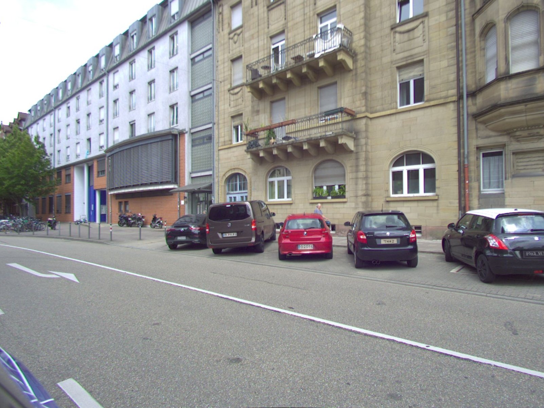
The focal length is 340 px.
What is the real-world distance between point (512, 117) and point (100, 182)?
37216mm

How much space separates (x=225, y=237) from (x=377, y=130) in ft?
27.0

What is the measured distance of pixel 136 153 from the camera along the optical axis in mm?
29046

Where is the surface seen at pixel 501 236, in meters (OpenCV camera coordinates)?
(4.64, 0.63, 6.63)

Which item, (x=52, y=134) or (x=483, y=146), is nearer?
(x=483, y=146)

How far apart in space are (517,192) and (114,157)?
3165 cm

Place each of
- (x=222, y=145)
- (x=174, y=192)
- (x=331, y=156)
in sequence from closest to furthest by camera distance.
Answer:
(x=331, y=156) → (x=222, y=145) → (x=174, y=192)

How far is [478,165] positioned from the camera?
12216mm

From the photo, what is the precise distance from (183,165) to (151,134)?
3.85m

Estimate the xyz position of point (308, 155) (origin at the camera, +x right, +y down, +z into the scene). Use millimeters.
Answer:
(1852, -2379, 17107)

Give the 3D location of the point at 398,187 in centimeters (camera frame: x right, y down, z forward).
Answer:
(565, -72, 1484)

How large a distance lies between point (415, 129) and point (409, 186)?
7.76ft

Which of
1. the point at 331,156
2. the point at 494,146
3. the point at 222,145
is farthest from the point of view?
the point at 222,145

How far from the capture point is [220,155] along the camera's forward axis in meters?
22.8

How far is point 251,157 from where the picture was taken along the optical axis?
18899mm

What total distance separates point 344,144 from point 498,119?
5.85 metres

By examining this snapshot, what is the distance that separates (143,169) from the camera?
28.5 meters

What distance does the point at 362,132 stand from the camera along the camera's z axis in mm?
15001

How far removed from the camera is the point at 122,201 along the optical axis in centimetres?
3331

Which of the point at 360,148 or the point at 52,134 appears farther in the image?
the point at 52,134

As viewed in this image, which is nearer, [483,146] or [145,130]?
[483,146]

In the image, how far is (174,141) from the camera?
26452 mm

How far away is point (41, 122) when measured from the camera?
53.9 metres
